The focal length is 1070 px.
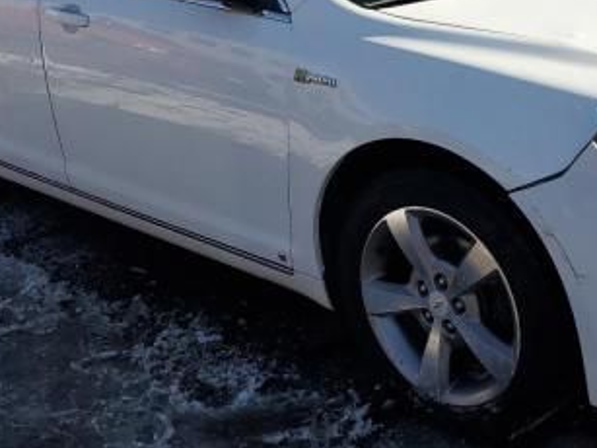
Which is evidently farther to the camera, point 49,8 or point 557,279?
point 49,8

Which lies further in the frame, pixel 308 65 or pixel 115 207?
pixel 115 207

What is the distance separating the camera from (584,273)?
7.95ft

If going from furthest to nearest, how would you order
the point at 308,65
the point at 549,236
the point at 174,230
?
the point at 174,230 > the point at 308,65 > the point at 549,236

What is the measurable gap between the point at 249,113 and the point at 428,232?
68cm

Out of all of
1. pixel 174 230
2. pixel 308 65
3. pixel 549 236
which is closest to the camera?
pixel 549 236

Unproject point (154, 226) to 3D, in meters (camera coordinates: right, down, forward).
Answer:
(-0.49, 0.01, 3.73)

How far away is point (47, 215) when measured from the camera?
4992mm

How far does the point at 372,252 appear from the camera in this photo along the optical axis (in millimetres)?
2978

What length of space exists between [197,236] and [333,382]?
2.15ft

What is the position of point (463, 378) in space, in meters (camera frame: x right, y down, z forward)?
(0.45, 0.42, 2.95)

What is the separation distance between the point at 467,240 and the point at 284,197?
2.05ft

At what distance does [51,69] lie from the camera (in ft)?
12.9

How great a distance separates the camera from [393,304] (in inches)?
118

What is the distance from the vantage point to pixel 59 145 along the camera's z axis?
4054 mm

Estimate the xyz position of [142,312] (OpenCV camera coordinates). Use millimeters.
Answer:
(-546, 310, 3918)

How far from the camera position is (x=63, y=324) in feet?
12.7

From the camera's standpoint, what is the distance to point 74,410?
3.32 m

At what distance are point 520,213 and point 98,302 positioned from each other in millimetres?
1962

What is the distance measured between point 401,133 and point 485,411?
766mm

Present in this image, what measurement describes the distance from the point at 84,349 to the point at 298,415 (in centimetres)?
89

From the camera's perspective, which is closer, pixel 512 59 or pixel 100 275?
pixel 512 59

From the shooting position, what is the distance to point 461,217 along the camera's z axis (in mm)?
2652
